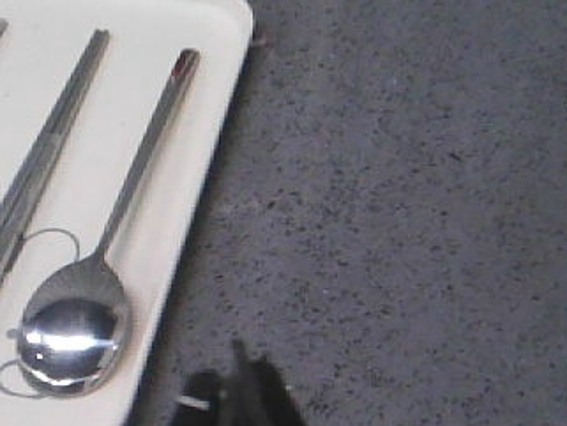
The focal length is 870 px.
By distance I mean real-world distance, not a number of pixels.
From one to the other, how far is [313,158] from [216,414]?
0.270 metres

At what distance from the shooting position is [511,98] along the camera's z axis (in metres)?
0.396

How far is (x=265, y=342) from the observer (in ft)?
0.992

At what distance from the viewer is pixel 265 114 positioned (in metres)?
0.381

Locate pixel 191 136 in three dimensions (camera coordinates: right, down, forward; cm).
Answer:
(-3.9, -3.2, 36.5)

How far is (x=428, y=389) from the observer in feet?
0.964

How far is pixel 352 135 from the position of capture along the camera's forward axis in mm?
374

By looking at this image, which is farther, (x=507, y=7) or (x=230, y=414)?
(x=507, y=7)

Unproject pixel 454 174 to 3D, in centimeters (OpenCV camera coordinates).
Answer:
(7.0, -1.6, 36.2)

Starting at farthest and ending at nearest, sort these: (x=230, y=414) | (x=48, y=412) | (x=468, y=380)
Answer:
(x=468, y=380) > (x=48, y=412) > (x=230, y=414)

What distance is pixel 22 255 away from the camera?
1.051 feet

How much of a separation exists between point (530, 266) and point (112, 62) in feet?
0.663

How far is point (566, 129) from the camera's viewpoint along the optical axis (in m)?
0.385

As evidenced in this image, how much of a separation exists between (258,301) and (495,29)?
201 millimetres

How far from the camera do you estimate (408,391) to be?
29.3 cm

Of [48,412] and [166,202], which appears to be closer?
[48,412]

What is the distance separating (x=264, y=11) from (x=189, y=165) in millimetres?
115

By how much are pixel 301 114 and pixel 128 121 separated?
0.076m

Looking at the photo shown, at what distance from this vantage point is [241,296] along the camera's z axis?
31.4 cm

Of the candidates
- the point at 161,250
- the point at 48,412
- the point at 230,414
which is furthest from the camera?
the point at 161,250

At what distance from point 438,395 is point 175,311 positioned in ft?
0.308

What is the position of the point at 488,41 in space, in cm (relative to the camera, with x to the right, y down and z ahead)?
(9.7, -8.2, 42.3)

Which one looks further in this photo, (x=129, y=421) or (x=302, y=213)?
(x=302, y=213)
